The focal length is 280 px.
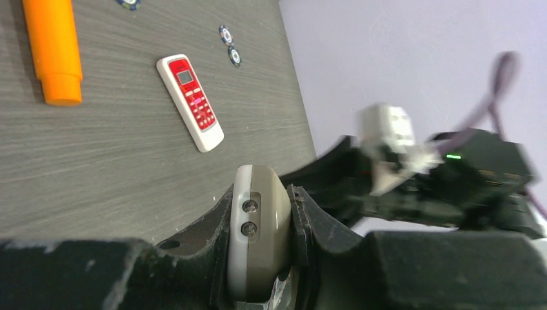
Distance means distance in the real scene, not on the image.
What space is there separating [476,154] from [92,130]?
348 mm

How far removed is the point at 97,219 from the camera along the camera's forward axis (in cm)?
25.0

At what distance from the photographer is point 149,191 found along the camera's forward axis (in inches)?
12.06

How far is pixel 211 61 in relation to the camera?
465mm

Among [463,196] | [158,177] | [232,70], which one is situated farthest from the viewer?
[232,70]

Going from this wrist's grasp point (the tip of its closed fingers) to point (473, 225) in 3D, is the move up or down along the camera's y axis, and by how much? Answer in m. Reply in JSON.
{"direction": "down", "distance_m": 0.056}

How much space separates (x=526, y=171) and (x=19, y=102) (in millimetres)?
416

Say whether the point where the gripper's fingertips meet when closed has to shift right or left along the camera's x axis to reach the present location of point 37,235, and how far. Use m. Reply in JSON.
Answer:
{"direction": "left", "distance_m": 0.177}

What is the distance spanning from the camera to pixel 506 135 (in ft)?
2.289

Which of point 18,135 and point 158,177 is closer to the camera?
point 18,135

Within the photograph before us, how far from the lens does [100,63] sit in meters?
0.286

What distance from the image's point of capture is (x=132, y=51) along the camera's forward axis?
0.325 m

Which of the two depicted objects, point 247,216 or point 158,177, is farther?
point 158,177

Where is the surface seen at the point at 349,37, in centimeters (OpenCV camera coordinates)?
(22.3, -34.9, 81.9)

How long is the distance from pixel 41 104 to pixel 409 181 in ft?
1.132

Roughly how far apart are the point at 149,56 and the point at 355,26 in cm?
65.9

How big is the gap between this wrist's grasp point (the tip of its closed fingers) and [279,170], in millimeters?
461

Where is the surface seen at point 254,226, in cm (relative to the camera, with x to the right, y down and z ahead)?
(-0.6, 2.4, 9.3)

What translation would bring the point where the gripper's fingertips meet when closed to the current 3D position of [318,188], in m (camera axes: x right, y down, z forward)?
(0.055, 0.020, 0.174)

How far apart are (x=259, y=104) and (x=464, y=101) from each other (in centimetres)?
54.8

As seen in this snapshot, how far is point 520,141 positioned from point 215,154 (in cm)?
75.5

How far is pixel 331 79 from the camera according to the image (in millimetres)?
850

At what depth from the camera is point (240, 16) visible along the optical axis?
60.2 centimetres

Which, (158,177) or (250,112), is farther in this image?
(250,112)

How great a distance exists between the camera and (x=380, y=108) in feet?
0.748

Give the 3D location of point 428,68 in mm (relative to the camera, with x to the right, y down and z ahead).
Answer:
(420, -236, 748)

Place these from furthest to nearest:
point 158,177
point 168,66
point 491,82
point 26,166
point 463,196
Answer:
point 491,82
point 168,66
point 158,177
point 463,196
point 26,166
